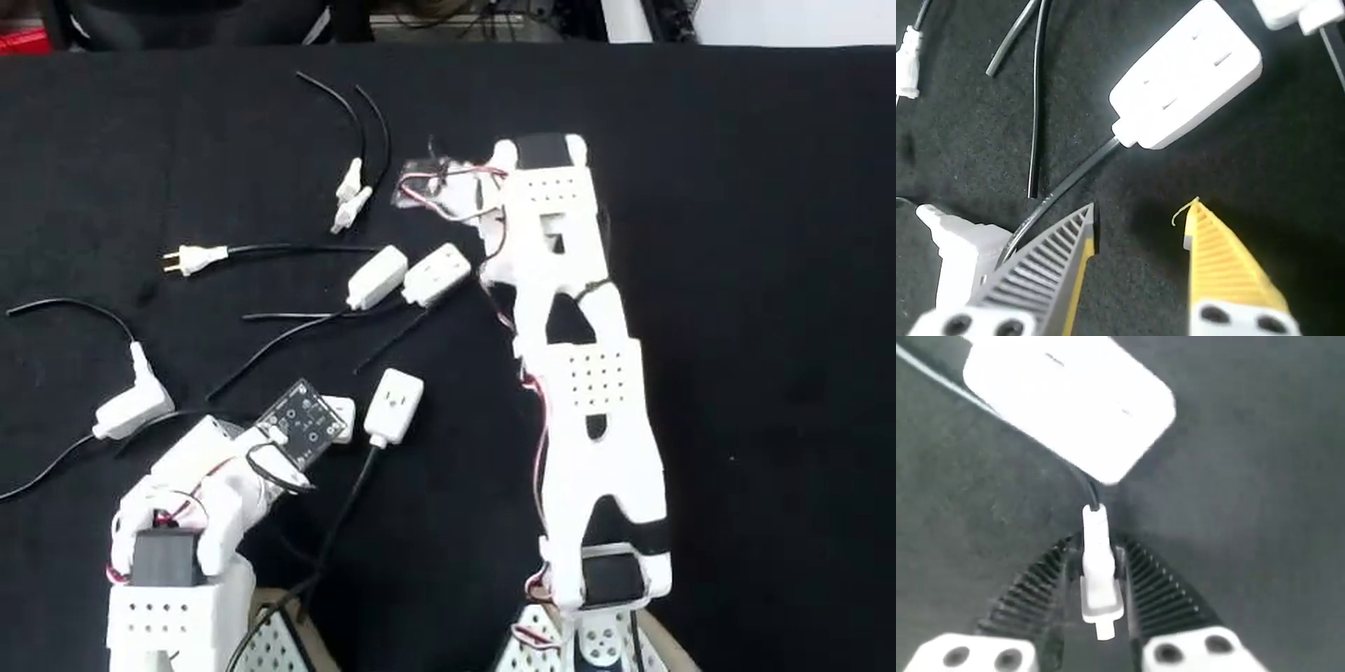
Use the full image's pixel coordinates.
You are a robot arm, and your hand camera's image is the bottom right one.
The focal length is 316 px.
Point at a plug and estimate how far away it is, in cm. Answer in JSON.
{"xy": [1101, 581], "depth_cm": 12.0}
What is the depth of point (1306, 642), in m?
0.141
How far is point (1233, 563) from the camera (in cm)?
12.8
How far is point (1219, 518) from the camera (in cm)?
11.9
